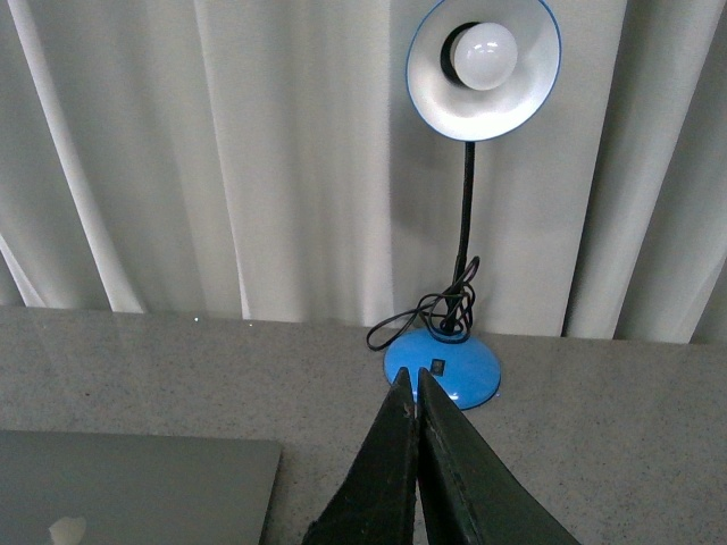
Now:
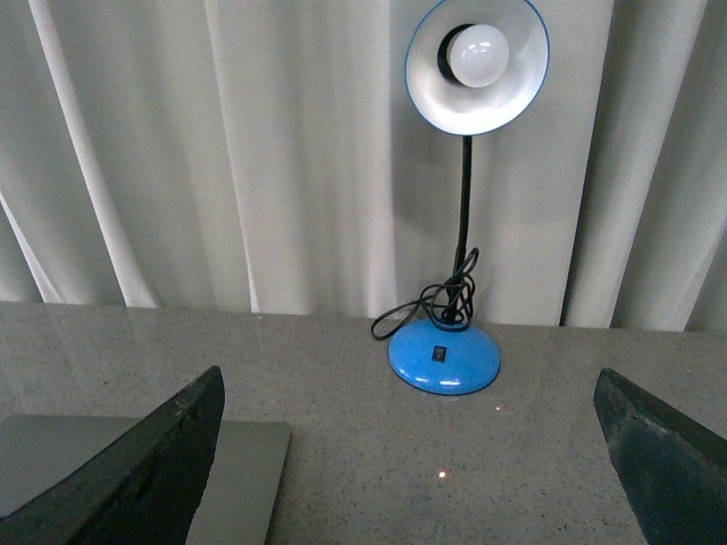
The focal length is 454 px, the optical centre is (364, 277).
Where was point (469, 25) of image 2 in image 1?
[475, 23]
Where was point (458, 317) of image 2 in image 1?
[457, 327]
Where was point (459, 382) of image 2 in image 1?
[457, 396]
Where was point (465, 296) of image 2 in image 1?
[464, 306]
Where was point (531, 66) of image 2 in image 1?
[540, 68]
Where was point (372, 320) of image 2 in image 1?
[367, 329]
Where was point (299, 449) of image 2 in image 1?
[289, 468]
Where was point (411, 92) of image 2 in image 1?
[412, 93]
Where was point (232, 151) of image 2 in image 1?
[222, 152]
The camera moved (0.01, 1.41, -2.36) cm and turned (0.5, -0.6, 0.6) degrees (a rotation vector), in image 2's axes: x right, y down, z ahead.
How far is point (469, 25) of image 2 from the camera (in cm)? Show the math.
Match in image 1: (475, 23)
Lens distortion: small
With the camera's turn undone = (475, 23) rotated by (-0.5, 0.6, -0.6) degrees = (477, 26)
Parallax in x = 477 - 469 = 8 px, too small to triangulate
Estimated depth ~ 36.0 cm
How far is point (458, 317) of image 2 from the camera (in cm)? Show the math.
Match in image 1: (457, 327)
Lens distortion: small
With the camera's turn undone = (457, 327) rotated by (-0.5, 0.6, -0.6) degrees = (463, 330)
Parallax in y = 330 - 317 = 13 px
Pixels from centre = 330 - 277 = 53 px
Depth = (focal length * move down - pixels from centre * move ahead) / parallax = (454 * 1.41 - 53 * (-2.36)) / 13 = (640.14 - (-125.08)) / 13 = 765.22 / 13 = 58.9 cm
